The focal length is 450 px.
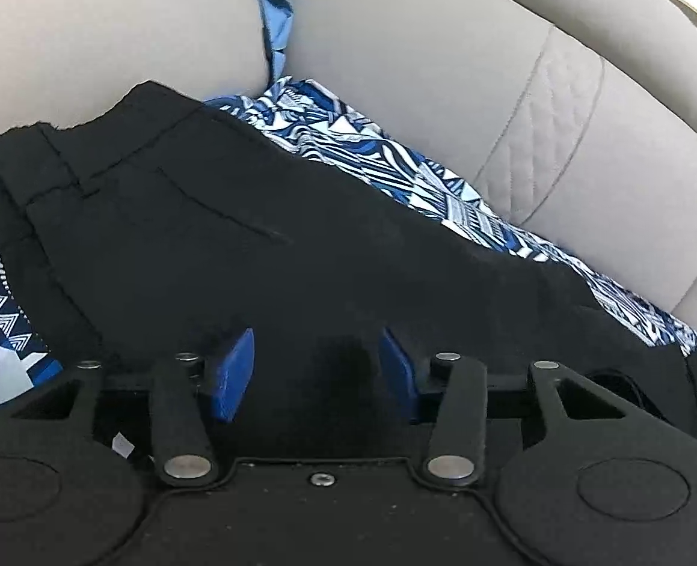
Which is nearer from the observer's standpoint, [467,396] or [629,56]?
[467,396]

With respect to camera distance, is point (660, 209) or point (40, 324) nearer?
point (40, 324)

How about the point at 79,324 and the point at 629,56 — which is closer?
the point at 79,324

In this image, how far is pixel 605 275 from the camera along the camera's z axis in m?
0.504

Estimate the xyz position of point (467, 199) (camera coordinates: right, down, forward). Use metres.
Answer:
(0.133, -0.090, 0.480)

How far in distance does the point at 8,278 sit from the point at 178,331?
0.266 feet

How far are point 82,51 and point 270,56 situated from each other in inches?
10.07

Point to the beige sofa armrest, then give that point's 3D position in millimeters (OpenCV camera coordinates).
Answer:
(23,6), at (-188, -154, 169)

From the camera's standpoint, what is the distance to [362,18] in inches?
17.40

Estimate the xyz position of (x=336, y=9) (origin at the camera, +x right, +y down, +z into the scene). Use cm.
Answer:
(-1.1, -31.1, 44.4)

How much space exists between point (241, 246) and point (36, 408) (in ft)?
0.434

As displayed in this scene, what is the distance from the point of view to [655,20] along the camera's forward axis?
39.5cm

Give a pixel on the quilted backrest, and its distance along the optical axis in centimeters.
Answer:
(534, 61), 42.4 centimeters

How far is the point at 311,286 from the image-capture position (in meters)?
0.195

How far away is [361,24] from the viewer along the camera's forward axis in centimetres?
44.4

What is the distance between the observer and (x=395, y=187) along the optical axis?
1.215ft

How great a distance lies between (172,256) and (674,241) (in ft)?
1.915

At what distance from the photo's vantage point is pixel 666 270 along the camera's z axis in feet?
1.609

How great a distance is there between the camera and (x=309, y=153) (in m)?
0.334
